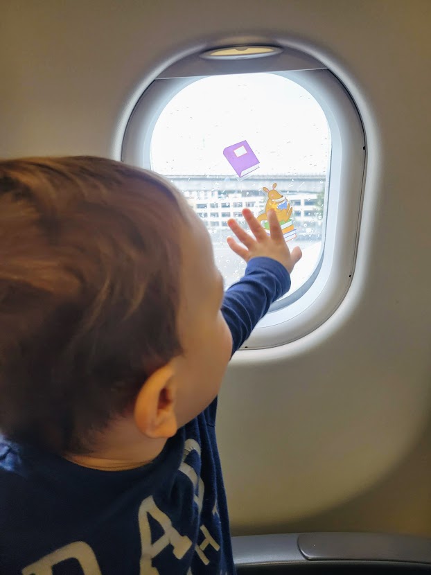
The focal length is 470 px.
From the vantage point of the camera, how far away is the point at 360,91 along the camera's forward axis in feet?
2.39

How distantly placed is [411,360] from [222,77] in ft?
2.02

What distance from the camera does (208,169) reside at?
904 millimetres

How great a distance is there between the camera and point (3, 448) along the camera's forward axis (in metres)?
0.52

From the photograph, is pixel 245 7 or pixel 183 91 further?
pixel 183 91

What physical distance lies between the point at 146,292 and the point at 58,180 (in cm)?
12

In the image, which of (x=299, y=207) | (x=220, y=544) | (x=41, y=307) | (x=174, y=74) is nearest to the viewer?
(x=41, y=307)

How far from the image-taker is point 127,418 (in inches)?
18.7

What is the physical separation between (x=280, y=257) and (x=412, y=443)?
492 millimetres

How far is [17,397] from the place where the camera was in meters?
0.44

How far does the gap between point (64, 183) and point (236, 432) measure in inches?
27.0

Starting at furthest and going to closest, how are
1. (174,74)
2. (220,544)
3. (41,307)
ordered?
1. (174,74)
2. (220,544)
3. (41,307)

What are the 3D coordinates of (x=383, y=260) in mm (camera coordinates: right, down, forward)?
(289, -46, 814)

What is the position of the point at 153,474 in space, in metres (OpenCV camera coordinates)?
(-0.07, 0.22, 0.55)

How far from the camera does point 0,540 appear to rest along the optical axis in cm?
47

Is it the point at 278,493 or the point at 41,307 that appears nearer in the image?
the point at 41,307

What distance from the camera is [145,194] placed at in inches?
16.6

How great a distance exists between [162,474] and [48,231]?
0.33 m

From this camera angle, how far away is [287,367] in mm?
896

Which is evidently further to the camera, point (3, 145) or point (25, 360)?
point (3, 145)

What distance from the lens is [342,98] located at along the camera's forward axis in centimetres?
78

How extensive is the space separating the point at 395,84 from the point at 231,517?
2.85ft

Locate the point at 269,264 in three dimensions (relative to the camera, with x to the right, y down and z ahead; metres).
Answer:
(0.08, -0.04, 0.74)
